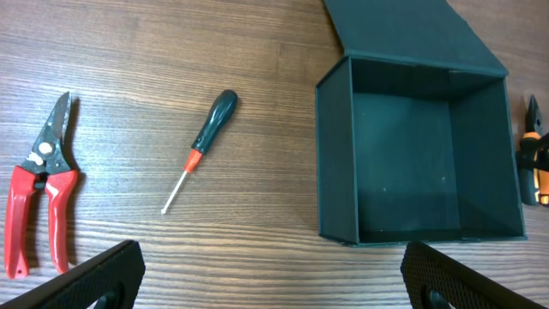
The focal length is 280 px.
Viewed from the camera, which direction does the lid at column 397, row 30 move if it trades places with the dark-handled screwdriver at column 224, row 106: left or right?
left
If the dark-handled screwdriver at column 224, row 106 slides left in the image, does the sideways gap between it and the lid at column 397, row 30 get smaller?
no
